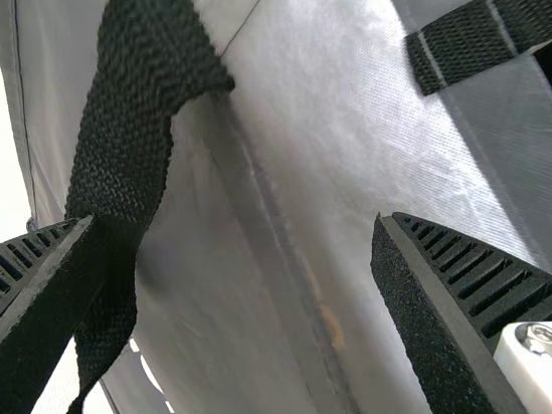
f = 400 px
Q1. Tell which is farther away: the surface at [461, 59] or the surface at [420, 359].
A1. Between the surface at [461, 59] and the surface at [420, 359], the one lying at greater depth is the surface at [461, 59].

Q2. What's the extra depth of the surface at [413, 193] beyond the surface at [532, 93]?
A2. The range offset of the surface at [413, 193] beyond the surface at [532, 93] is 1.6 inches.

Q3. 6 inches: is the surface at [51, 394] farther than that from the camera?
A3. yes

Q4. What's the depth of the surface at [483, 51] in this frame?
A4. The camera sees the surface at [483, 51] at a depth of 5.7 inches.

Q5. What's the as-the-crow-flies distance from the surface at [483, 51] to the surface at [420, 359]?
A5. The distance of the surface at [483, 51] from the surface at [420, 359] is about 4.6 inches.

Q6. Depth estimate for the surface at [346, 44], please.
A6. Measured from the camera, the surface at [346, 44] is 7.2 inches away.

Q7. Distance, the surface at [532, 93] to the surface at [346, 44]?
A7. The vector from the surface at [532, 93] to the surface at [346, 44] has a length of 3.2 inches.

